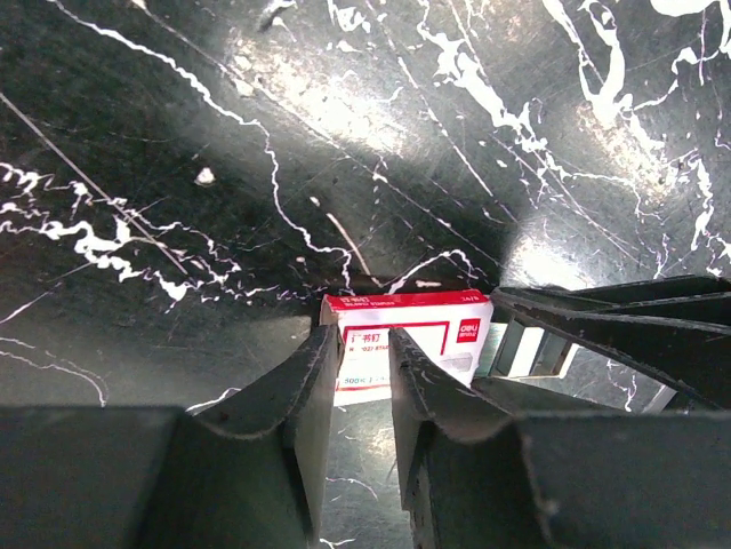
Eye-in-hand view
what depth is point [335, 476] at
About 19.9 cm
Which of point [537, 150] and point [222, 88] is at the greater distance from the camera?
Point [537, 150]
Estimate depth: point [675, 424].
About 3.3 cm
